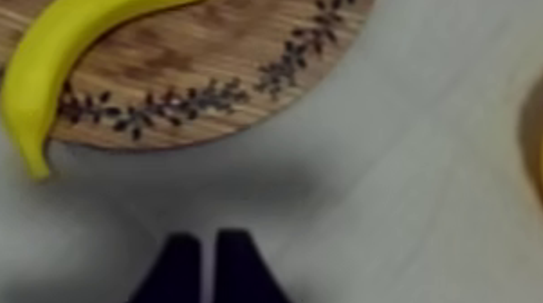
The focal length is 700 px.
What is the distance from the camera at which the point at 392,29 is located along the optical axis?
1.398ft

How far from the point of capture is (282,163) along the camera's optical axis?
0.405m

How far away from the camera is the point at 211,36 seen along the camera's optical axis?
40.5 centimetres

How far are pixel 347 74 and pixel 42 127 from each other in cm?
18.0

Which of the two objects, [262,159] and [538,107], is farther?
[538,107]

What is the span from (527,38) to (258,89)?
0.614ft

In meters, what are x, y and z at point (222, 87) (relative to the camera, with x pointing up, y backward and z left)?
(0.036, -0.394, 0.027)

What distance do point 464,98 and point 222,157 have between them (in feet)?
0.510

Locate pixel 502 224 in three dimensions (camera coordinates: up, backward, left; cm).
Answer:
(-4.6, -42.0, -14.4)

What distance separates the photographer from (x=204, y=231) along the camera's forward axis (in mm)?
393

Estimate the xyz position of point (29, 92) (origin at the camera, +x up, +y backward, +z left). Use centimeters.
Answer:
(3.0, -34.7, 12.5)

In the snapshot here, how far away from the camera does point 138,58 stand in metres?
0.396

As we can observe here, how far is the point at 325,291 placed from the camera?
0.399m

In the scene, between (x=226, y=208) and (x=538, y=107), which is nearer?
(x=226, y=208)

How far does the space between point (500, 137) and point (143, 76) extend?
22.3 centimetres

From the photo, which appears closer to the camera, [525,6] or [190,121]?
[190,121]

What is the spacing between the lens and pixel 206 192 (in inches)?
15.59

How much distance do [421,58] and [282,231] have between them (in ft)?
0.450

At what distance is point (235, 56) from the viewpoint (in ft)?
1.312

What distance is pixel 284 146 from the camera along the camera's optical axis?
40.6cm

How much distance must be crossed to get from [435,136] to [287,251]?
115 mm
